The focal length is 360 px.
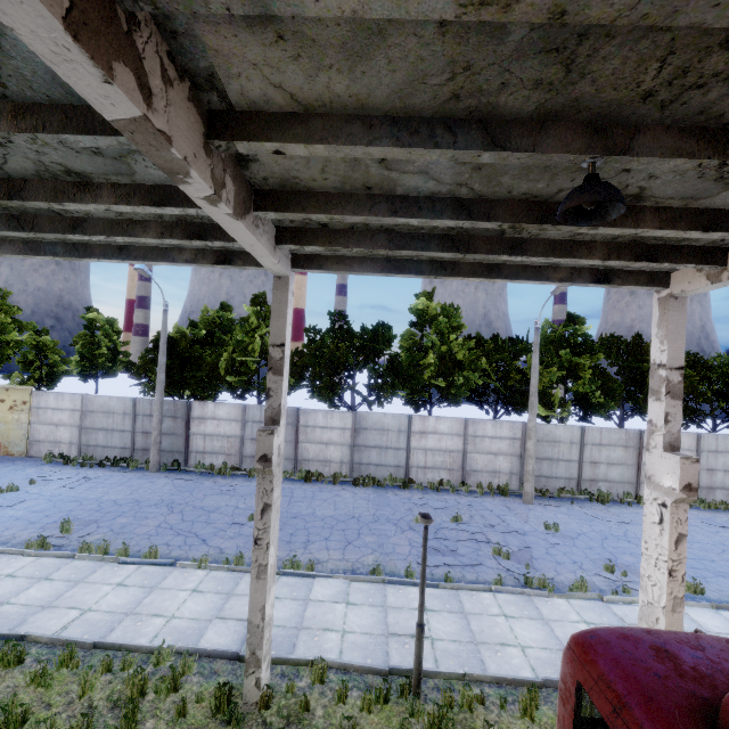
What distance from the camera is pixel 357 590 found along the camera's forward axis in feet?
32.5

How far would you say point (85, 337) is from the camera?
35625mm

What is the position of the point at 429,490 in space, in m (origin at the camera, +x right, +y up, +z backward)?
(3.38, -6.50, -18.81)

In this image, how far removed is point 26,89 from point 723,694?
24.5ft

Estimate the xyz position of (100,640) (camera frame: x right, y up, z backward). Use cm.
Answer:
(-539, -565, -745)

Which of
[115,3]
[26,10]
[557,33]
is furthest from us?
[557,33]

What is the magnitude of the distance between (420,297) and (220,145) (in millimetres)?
20184

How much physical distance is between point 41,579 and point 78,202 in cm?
1035

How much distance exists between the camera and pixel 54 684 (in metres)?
6.47

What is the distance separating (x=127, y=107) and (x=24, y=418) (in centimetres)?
2558

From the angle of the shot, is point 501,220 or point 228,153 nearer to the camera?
point 228,153

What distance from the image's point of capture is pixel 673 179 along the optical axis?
3900 mm

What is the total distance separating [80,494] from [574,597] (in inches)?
735

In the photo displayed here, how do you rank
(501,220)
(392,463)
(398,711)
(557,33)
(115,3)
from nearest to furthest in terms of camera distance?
1. (115,3)
2. (557,33)
3. (501,220)
4. (398,711)
5. (392,463)

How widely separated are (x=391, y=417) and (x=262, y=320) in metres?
10.4

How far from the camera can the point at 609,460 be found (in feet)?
63.1

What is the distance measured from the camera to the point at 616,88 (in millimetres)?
2850

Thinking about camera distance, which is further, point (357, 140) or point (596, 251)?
point (596, 251)

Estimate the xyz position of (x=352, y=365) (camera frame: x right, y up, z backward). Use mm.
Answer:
(-793, -38, -24156)

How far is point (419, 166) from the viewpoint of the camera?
13.0 ft

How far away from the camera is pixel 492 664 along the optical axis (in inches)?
300

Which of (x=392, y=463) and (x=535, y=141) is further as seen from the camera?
(x=392, y=463)

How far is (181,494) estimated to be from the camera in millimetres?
16125
